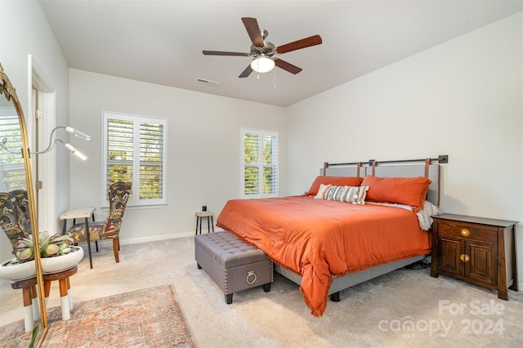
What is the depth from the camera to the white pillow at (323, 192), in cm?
399.8
